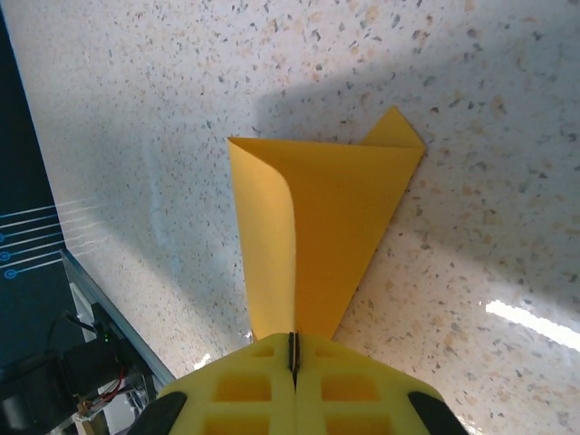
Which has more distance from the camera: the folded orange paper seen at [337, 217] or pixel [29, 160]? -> pixel [29, 160]
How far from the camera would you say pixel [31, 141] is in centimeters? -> 62.2
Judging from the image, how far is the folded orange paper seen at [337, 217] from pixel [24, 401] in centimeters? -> 45.1
